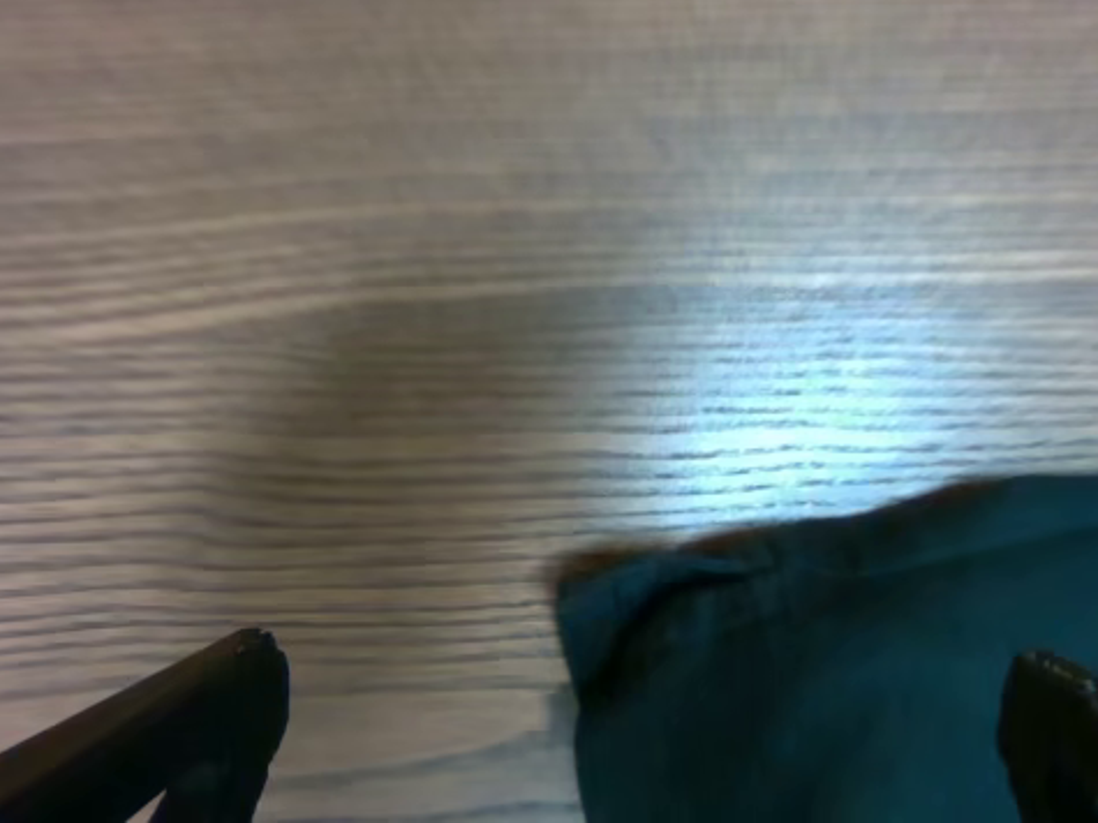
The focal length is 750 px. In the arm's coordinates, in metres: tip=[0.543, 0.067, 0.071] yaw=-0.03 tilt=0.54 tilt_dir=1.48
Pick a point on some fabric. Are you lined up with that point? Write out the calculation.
Fabric: pixel (789, 662)
Going straight down, the gripper lands at: (632, 586)
Offset right in the picture ≈ 0.036 m
Offset up in the picture ≈ -0.017 m
Picture right, in the arm's axes = (cos(yaw), sin(yaw)) = (cos(-0.03), sin(-0.03)) = (1.000, -0.030)
Picture up, in the arm's axes = (-sin(yaw), cos(yaw)) = (0.030, 1.000)
Move = offset right * picture right + offset up * picture up = 0.036 * (1.000, -0.030) + (-0.017) * (0.030, 1.000) = (0.035, -0.018) m
Target = tip + move = (0.543, 0.067) + (0.035, -0.018) = (0.578, 0.049) m
Distance to move = sqrt(0.035^2 + (-0.018)^2) = 0.039 m
Lined up (within 0.02 m)? 0.039 >= 0.02, so no
